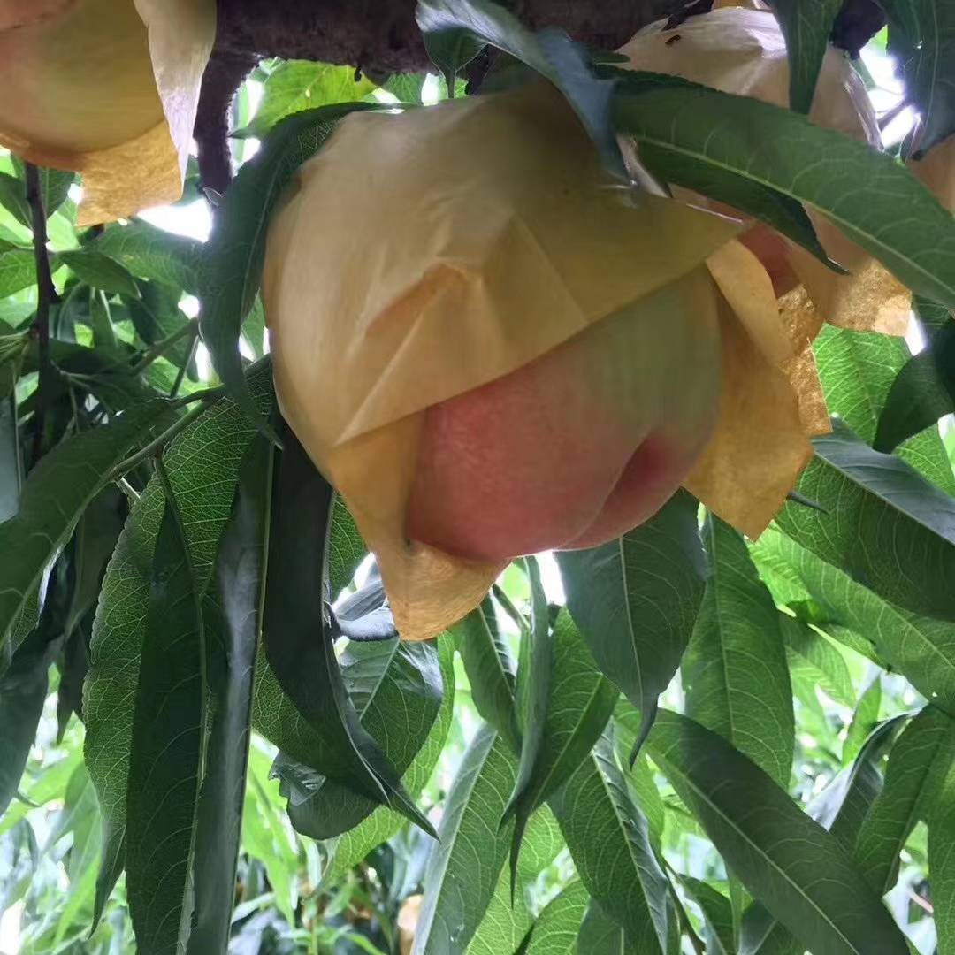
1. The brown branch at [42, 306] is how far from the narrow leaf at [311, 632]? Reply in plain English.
About 15.5 centimetres, straight-line.
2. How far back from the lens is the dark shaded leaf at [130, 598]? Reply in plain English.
About 39.3 centimetres.
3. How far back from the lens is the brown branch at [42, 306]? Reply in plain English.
I'd estimate 44.1 centimetres.
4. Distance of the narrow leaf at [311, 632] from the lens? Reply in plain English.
33.7 centimetres from the camera.
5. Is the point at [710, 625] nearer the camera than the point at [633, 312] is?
Nope.
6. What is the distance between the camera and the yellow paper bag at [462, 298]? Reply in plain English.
Depth: 26.7 centimetres.
